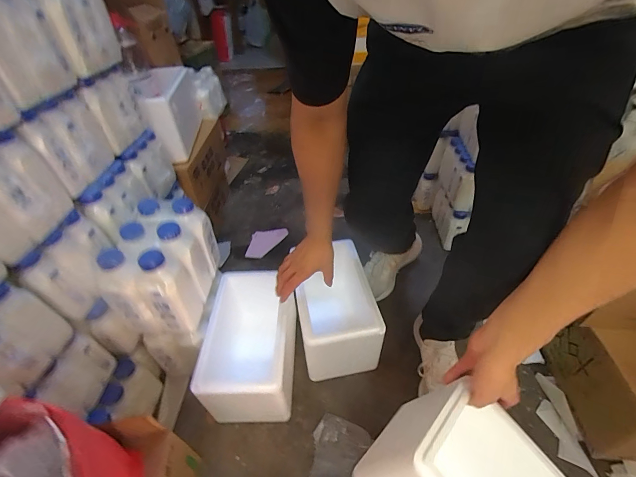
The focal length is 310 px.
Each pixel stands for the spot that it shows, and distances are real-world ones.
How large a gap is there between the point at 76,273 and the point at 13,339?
0.124m

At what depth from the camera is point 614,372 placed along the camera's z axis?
562mm

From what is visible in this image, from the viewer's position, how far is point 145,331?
2.074 ft

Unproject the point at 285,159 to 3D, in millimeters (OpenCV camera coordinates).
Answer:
(-152, -377, 1478)

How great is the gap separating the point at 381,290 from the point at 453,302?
1.185ft

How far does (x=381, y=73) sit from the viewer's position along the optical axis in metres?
0.502

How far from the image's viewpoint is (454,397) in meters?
0.437

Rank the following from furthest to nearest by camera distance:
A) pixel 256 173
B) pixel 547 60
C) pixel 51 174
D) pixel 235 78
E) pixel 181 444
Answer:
pixel 235 78, pixel 256 173, pixel 181 444, pixel 51 174, pixel 547 60

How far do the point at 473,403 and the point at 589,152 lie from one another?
0.357m

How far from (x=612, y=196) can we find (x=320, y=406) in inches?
26.02

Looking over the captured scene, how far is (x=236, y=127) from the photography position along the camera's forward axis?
1.732m

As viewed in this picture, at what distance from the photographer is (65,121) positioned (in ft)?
1.732

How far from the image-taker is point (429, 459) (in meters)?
0.370

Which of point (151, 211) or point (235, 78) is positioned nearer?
point (151, 211)

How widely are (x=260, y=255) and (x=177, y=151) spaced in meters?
0.399

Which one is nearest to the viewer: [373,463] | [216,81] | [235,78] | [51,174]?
[373,463]

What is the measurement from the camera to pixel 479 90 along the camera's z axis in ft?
1.544

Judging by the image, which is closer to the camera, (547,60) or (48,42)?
(547,60)

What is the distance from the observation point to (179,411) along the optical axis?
2.335 feet

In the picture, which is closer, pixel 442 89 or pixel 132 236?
pixel 442 89

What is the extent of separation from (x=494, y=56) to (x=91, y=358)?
0.837 metres

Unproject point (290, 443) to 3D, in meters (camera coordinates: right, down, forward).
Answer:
(-0.059, 0.434, 0.657)

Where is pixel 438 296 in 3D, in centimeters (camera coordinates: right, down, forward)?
(23.3, 11.3, 60.2)
